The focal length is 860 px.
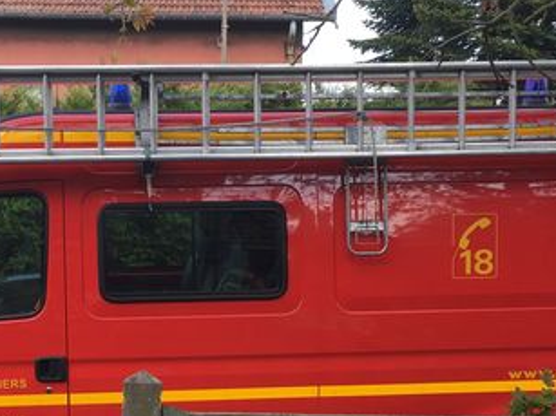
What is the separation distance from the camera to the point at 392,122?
15.0 ft

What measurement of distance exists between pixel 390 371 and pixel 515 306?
0.74 meters

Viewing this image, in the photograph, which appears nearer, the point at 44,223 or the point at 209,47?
the point at 44,223

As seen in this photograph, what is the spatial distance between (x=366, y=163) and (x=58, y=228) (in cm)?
165

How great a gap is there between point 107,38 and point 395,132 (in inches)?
455

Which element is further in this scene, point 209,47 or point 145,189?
point 209,47

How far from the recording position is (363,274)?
460 cm

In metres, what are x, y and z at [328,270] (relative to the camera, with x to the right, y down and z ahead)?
(0.26, 0.33, 4.57)

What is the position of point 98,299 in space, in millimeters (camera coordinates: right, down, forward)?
(-924, 473, 4387)

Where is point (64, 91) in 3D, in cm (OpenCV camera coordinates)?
(-209, -114, 828)

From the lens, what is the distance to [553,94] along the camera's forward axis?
4.60 meters

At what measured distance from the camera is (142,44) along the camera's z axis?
15589 mm

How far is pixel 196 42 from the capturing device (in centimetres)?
1555

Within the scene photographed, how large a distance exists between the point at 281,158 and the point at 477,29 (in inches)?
44.3

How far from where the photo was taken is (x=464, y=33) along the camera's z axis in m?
3.71

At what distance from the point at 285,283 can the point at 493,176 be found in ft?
4.10

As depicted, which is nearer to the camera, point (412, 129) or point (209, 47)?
point (412, 129)

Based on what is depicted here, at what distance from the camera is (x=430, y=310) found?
15.1 feet

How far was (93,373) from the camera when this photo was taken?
14.2ft

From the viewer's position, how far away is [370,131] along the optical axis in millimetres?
4463

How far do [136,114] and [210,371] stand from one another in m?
1.37
